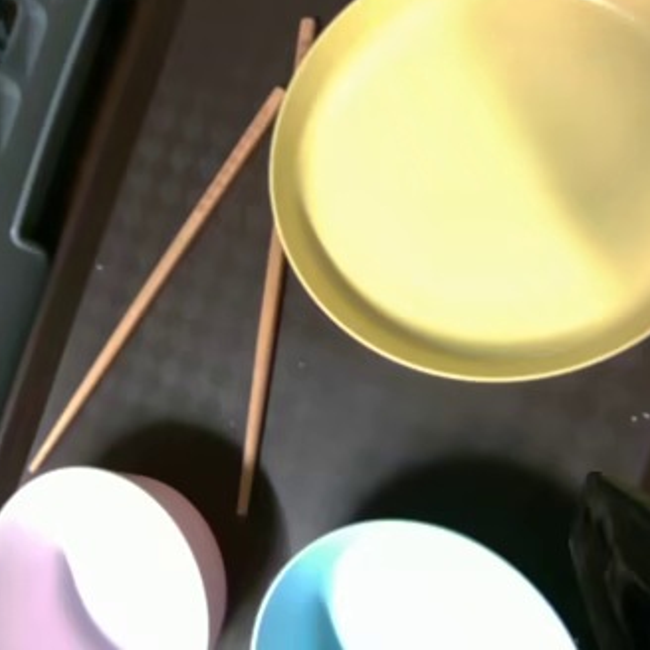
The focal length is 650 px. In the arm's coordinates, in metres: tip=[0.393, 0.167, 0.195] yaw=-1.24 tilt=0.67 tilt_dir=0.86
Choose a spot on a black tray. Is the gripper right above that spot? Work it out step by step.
Black tray: at (393, 442)
Spot straight below the gripper: (420, 431)
Gap right in the image ≈ -0.011 m
Gap up in the image ≈ -0.006 m
Image right, in the arm's axes = (cos(yaw), sin(yaw)) = (cos(-1.24), sin(-1.24)) = (0.325, -0.946)
Image up, in the arm's axes = (-sin(yaw), cos(yaw)) = (0.946, 0.325)
Move = gap right × image right + gap up × image up = -0.011 × (0.325, -0.946) + (-0.006) × (0.946, 0.325) = (-0.009, 0.008) m
New position = tip + move = (0.393, 0.167) + (-0.009, 0.008) = (0.384, 0.175) m
Distance to move = √((-0.009)² + 0.008²) = 0.012 m
Lined up (within 0.02 m)? 0.012 < 0.02, so yes
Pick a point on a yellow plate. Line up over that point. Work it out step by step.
Yellow plate: at (516, 145)
Spot straight below the gripper: (420, 431)
Gap right in the image ≈ 0.045 m
Gap up in the image ≈ 0.121 m
Image right, in the arm's axes = (cos(yaw), sin(yaw)) = (cos(-1.24), sin(-1.24)) = (0.325, -0.946)
Image up, in the arm's axes = (-sin(yaw), cos(yaw)) = (0.946, 0.325)
Move = gap right × image right + gap up × image up = 0.045 × (0.325, -0.946) + 0.121 × (0.946, 0.325) = (0.129, -0.003) m
New position = tip + move = (0.393, 0.167) + (0.129, -0.003) = (0.522, 0.164) m
Distance to move = √(0.129² + (-0.003)²) = 0.129 m
Lined up before the move (within 0.02 m)? 0.129 ≥ 0.02, so no
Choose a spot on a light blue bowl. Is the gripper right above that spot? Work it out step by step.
Light blue bowl: at (393, 583)
Spot straight below the gripper: (420, 431)
Gap right in the image ≈ -0.012 m
Gap up in the image ≈ -0.063 m
Image right, in the arm's axes = (cos(yaw), sin(yaw)) = (cos(-1.24), sin(-1.24)) = (0.325, -0.946)
Image up, in the arm's axes = (-sin(yaw), cos(yaw)) = (0.946, 0.325)
Move = gap right × image right + gap up × image up = -0.012 × (0.325, -0.946) + (-0.063) × (0.946, 0.325) = (-0.063, -0.009) m
New position = tip + move = (0.393, 0.167) + (-0.063, -0.009) = (0.330, 0.158) m
Distance to move = √((-0.063)² + (-0.009)²) = 0.064 m
Lined up (within 0.02 m)? 0.064 ≥ 0.02, so no
